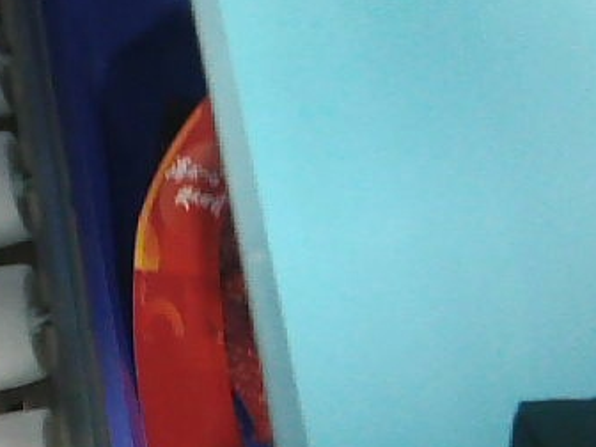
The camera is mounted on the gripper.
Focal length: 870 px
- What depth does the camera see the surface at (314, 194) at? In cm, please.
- Approximately 22.3 centimeters.
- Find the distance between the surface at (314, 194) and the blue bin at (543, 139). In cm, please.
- Approximately 6.2 centimeters.
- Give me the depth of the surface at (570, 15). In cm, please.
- Approximately 24.2 centimeters.
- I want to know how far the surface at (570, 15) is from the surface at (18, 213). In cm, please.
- Approximately 16.4 centimeters.
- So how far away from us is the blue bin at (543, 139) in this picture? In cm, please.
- Approximately 23.4 centimeters.
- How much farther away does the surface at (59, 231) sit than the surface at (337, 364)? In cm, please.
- Approximately 3.7 centimeters.
